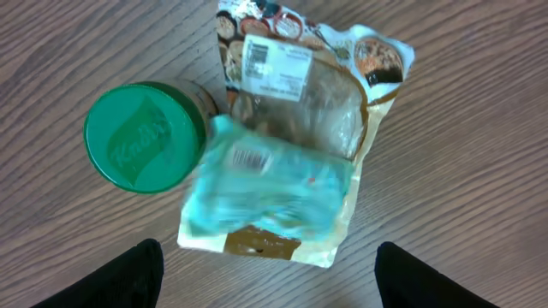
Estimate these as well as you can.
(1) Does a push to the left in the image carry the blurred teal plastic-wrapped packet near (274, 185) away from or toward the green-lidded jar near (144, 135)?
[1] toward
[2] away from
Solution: 1
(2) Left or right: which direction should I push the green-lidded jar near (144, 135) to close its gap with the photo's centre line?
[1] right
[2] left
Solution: 1
